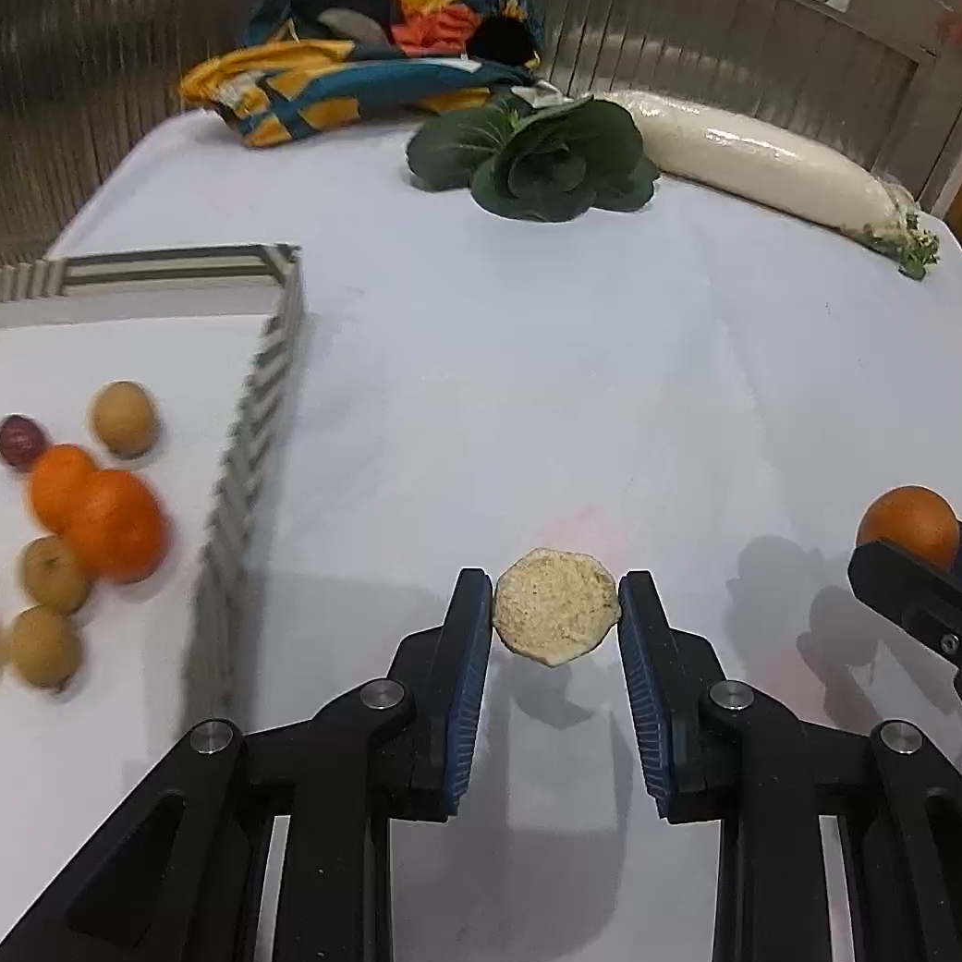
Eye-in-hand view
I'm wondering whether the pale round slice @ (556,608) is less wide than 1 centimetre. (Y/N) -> N
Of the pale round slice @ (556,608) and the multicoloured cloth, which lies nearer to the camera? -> the pale round slice
